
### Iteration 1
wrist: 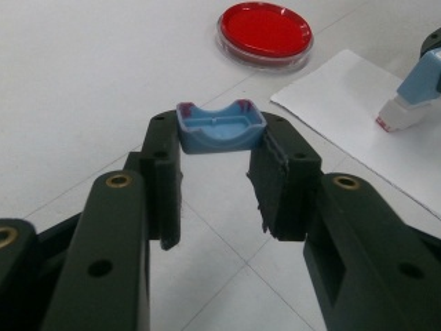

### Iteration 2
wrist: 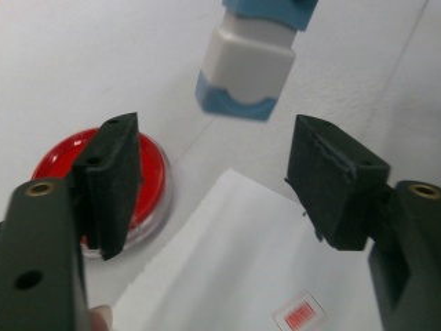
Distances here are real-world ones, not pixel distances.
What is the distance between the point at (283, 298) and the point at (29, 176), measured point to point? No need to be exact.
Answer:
It comes to 16 cm.
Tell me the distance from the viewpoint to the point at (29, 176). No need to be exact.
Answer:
The camera is 18 cm from the point at (29, 176).
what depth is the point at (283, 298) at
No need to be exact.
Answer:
Estimated at 14 cm.
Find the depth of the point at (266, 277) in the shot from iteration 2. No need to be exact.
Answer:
15 cm, roughly.
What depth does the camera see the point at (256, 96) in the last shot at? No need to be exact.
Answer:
Maybe 10 cm.
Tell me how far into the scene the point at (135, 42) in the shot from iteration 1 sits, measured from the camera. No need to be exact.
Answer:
24 cm.
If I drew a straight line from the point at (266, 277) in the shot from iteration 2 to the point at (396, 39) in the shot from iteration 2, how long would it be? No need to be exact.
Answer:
Estimated: 25 cm.
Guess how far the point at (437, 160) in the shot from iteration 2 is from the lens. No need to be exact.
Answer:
Estimated at 20 cm.
